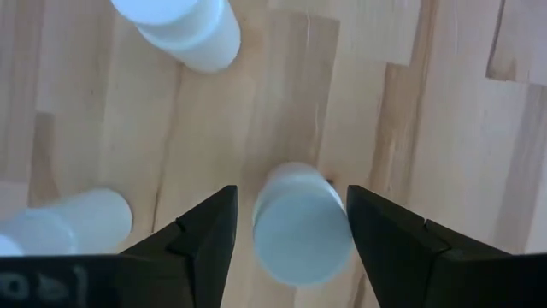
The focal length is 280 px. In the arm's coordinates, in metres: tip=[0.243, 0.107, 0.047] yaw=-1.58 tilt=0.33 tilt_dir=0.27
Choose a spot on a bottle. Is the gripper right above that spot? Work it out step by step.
Bottle: pixel (301, 226)
Where the gripper would land: (298, 199)
Error right in the picture ≈ 0.001 m
Error up in the picture ≈ -0.007 m
Picture right, in the arm's axes = (cos(yaw), sin(yaw)) = (cos(-1.58), sin(-1.58)) = (-0.009, -1.000)
Picture up, in the arm's axes = (-sin(yaw), cos(yaw)) = (1.000, -0.009)
Move = error right · picture right + error up · picture up = 0.001 · (-0.009, -1.000) + (-0.007) · (1.000, -0.009) = (-0.007, -0.001) m
New position = tip + move = (0.243, 0.107) + (-0.007, -0.001) = (0.236, 0.106) m
Distance to move = √((-0.007)² + (-0.001)²) = 0.007 m
Lined up (within 0.02 m)? 0.007 < 0.02, so yes
